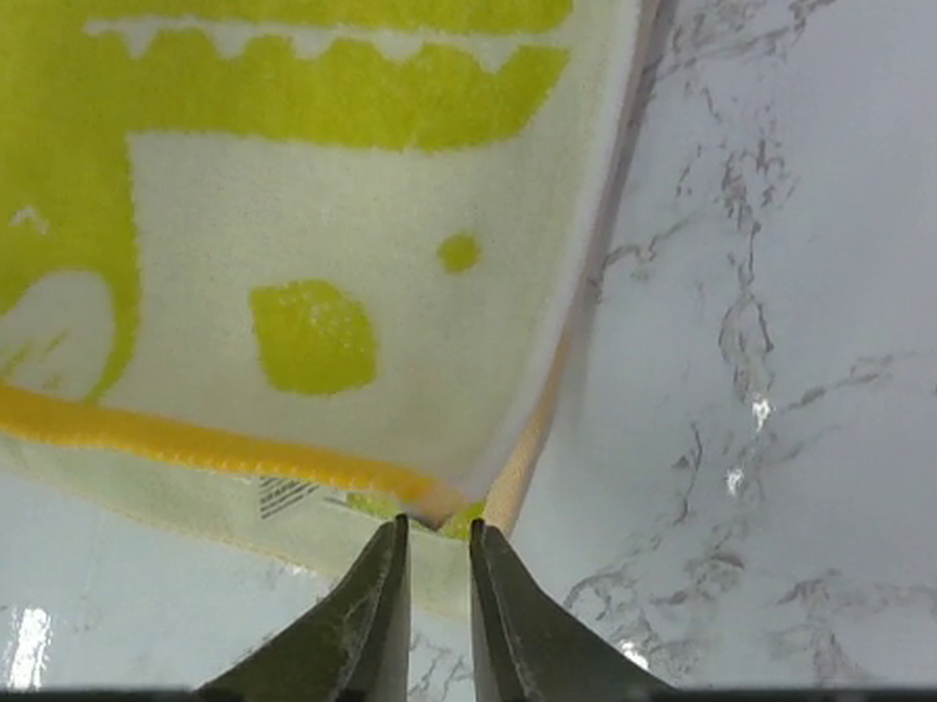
> On which side, left or right, of the fingers is the yellow towel at x=170, y=212?
Left, that's it.
> In the direction the fingers point, how far is the yellow towel at x=170, y=212 ahead of the jaws? Roughly is fine.
4 inches or so.
